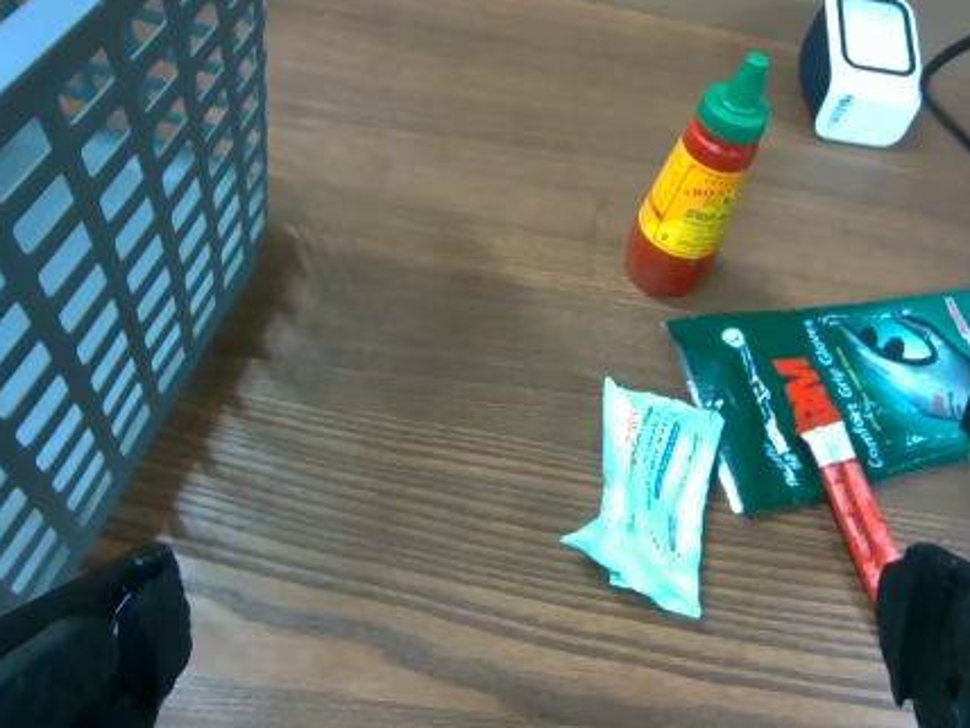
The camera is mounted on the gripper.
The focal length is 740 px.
Operator: What's the left-right separation from the fingertips to the yellow label located at [690, 202]?
Robot: Right by 90 millimetres
Operator: Which direction and how far sideways to align the fingertips with the basket located at [39, 39]?
Robot: Left by 129 millimetres
Operator: gripper cam: up or down to line up with the basket located at [39, 39]?
Robot: Up
Operator: what is distance of the yellow label located at [690, 202] to the camera
Robot: 461 millimetres
